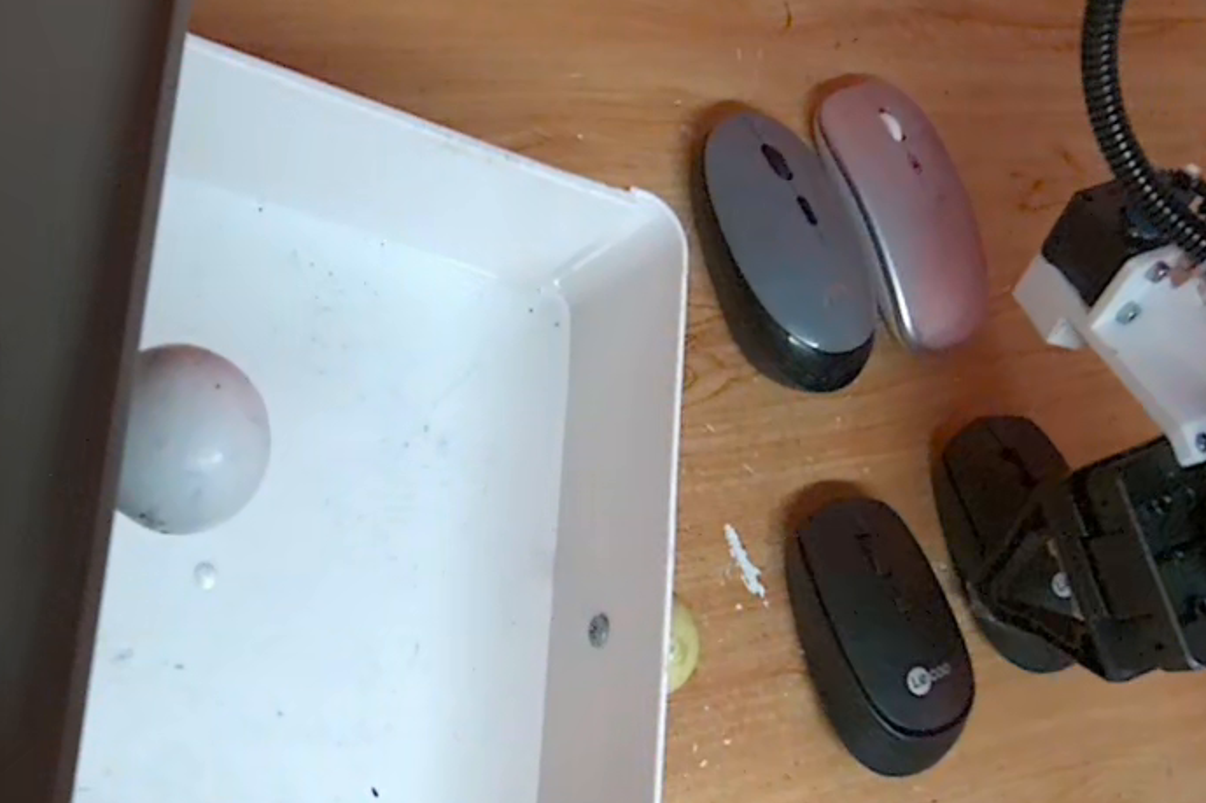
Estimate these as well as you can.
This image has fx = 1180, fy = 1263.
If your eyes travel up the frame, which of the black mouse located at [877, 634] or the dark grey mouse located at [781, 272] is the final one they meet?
The dark grey mouse.
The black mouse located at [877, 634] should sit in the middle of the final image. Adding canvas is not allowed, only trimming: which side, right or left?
Left.
